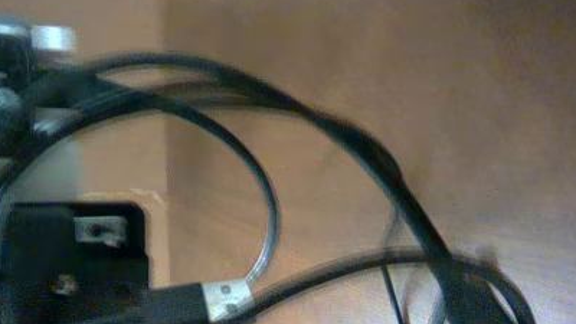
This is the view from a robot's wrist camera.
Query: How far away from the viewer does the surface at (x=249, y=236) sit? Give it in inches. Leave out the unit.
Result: 19.0
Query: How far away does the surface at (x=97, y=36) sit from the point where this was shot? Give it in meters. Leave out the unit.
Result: 0.842
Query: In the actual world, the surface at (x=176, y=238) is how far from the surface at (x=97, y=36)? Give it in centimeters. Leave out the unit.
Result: 40.3
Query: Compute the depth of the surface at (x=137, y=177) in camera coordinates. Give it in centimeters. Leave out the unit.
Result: 87.1
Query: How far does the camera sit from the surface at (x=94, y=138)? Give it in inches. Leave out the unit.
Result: 33.1
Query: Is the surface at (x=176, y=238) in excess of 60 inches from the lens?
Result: No
